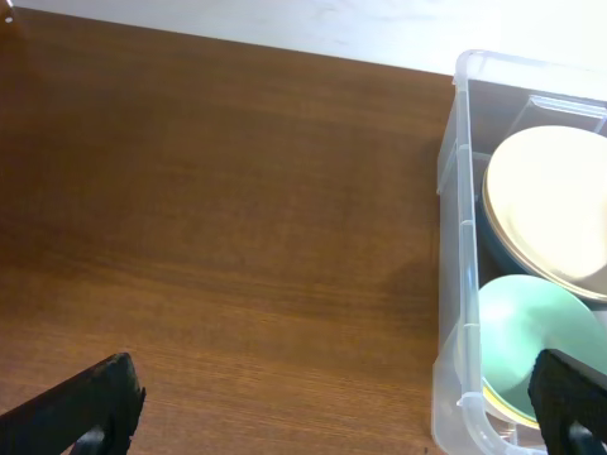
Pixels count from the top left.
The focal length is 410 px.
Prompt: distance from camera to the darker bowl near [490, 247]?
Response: 39.5 cm

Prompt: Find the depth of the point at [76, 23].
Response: 65.2 cm

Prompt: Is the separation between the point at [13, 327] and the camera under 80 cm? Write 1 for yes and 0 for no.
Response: 1

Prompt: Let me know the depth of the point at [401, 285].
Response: 41.1 cm

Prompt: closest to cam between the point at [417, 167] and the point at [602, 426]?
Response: The point at [602, 426]

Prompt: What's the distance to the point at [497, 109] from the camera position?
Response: 45.6 cm

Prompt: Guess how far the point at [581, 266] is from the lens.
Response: 40.6 cm

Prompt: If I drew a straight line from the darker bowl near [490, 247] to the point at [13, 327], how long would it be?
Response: 44.6 cm

